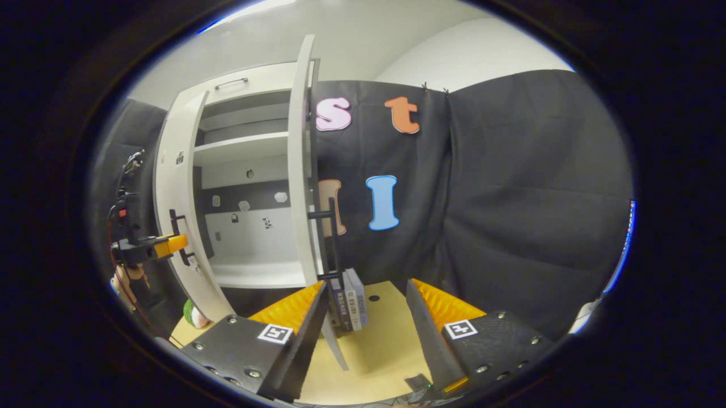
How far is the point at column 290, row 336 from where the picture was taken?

61 mm

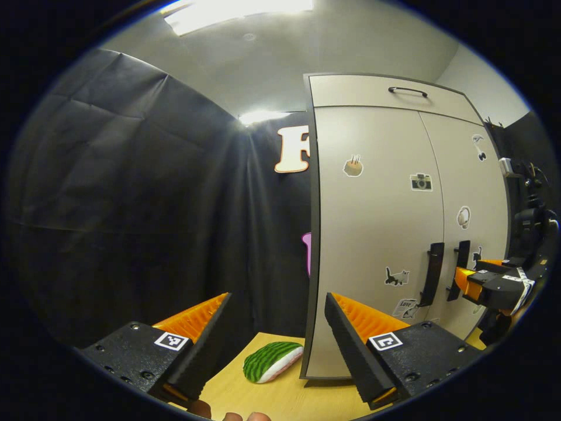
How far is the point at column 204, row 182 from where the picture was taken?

684 mm

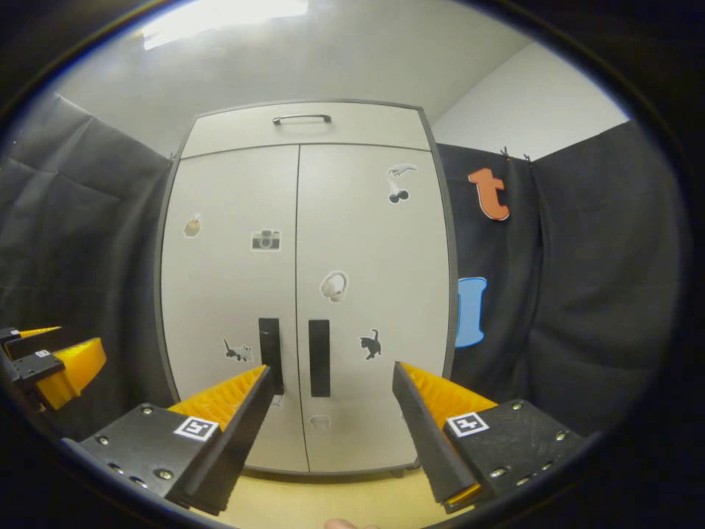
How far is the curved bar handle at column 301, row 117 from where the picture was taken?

394 mm

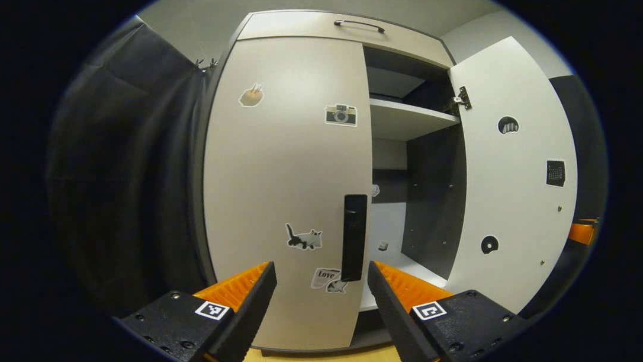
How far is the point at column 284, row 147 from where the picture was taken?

253 mm

